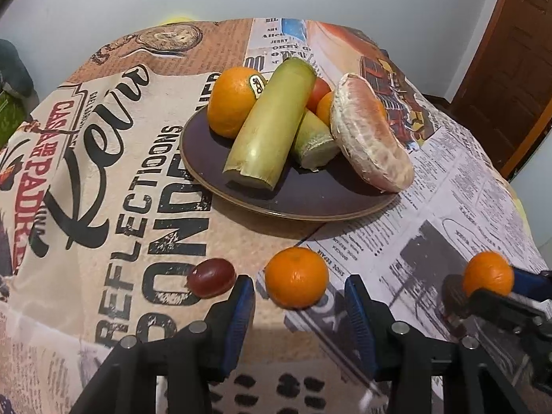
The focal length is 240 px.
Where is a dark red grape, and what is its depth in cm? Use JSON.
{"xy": [211, 277], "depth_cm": 12.1}
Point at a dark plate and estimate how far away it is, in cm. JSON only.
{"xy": [320, 202], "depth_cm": 16.3}
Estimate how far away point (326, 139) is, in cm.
16.8
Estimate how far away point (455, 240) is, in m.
0.182
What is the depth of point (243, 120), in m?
0.165
